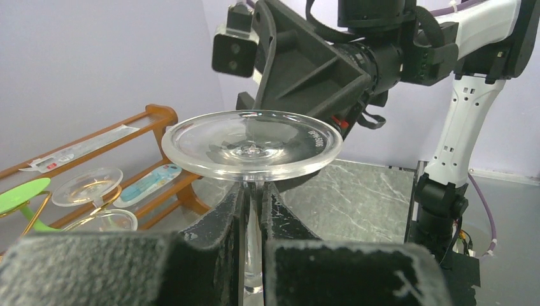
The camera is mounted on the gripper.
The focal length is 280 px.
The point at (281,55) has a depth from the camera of 176 millimeters.
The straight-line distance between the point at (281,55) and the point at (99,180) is 256 millimeters.
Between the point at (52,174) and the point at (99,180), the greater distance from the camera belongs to the point at (52,174).
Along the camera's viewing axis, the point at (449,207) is 515 millimeters out.
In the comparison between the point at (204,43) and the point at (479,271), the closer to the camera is the point at (479,271).
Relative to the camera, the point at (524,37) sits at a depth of 379 millimeters.
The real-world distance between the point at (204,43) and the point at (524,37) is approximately 836 millimeters.
